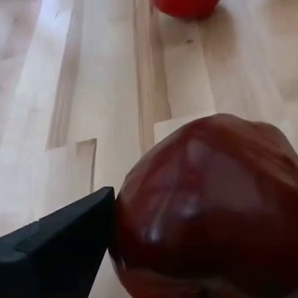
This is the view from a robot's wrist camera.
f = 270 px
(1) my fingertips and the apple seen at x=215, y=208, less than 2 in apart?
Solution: yes
